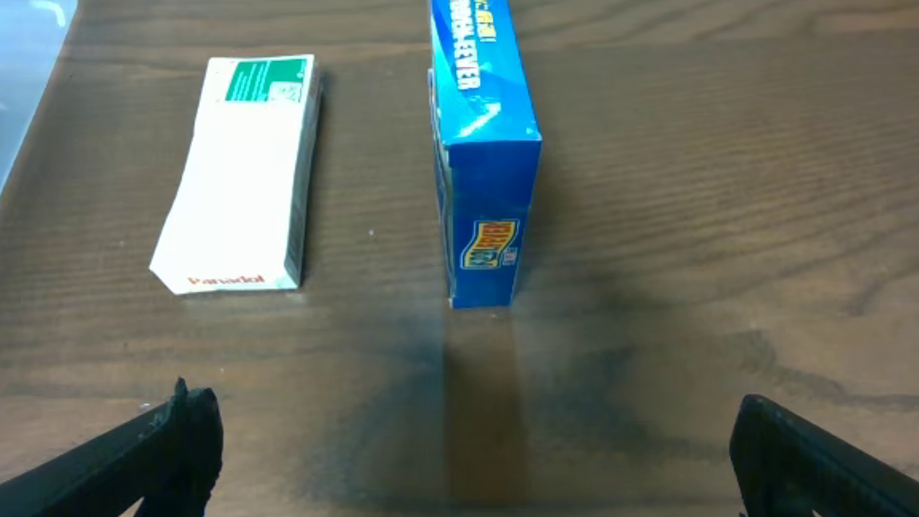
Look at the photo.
Measured from the fingertips, the blue box near (482,109) is 3.1 inches away.
